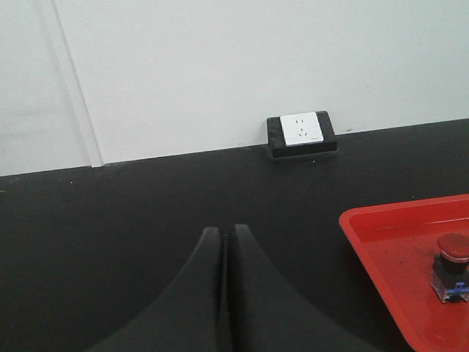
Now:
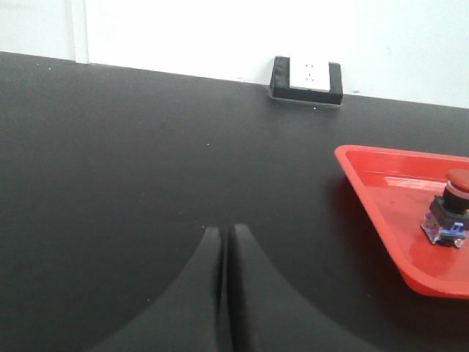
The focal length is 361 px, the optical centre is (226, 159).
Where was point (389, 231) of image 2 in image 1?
[399, 308]
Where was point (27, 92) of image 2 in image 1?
[58, 216]
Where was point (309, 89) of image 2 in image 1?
[304, 144]
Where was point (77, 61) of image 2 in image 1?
[93, 165]
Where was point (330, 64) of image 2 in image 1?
[318, 113]
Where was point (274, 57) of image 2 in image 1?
[266, 120]
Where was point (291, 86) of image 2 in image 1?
[287, 144]
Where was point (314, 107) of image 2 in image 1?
[313, 160]
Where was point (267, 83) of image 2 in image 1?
[266, 143]
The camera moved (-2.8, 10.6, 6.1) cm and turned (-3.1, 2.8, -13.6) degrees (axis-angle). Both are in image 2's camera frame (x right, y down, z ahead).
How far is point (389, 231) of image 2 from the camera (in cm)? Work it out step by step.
Match in image 1: (399, 308)
Lens distortion: small
Corrected for the turn = (399, 308) rotated by (3.1, -2.8, 13.6) degrees = (339, 316)
Shift in y = 316 − 231 = 85 px
Pixels from centre = 316 − 159 = 157 px
Depth = (focal length × move down − pixels from centre × move ahead) / shift = (361 × 10.6 − 157 × 6.1) / 85 = (3826.6 − 957.7) / 85 = 2868.9 / 85 = 33.8 cm
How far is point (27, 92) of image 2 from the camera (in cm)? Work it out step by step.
Match in image 1: (58, 216)
Lens distortion: small
Corrected for the turn = (58, 216) rotated by (3.1, -2.8, 13.6) degrees = (30, 154)
Shift in y = 154 − 92 = 62 px
Pixels from centre = 154 − 159 = -5 px
Depth = (focal length × move down − pixels from centre × move ahead) / shift = (361 × 10.6 − (-5) × 6.1) / 62 = (3826.6 − (-30.5)) / 62 = 3857.1 / 62 = 62.2 cm
